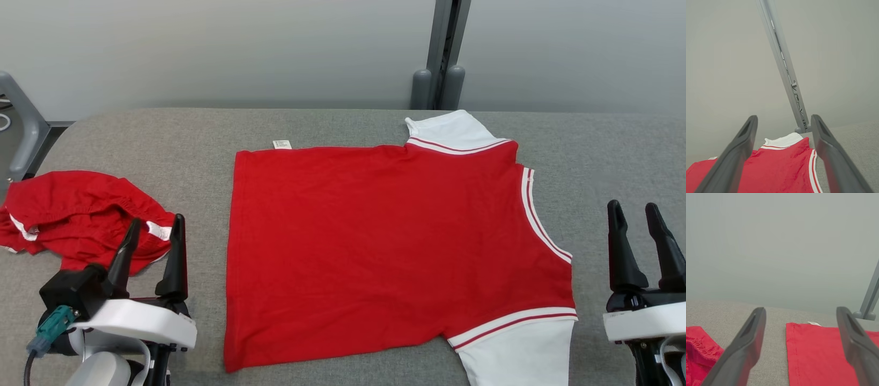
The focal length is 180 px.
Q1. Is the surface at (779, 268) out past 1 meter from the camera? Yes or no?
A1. No.

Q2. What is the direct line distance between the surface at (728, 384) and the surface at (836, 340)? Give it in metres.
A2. 0.336

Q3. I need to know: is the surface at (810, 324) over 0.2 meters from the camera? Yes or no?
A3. Yes.

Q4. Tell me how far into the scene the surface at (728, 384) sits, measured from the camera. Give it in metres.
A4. 0.064

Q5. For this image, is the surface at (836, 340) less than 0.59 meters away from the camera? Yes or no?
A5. Yes.

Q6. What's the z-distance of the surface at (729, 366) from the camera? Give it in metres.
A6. 0.070

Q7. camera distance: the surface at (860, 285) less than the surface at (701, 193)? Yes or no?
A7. No.

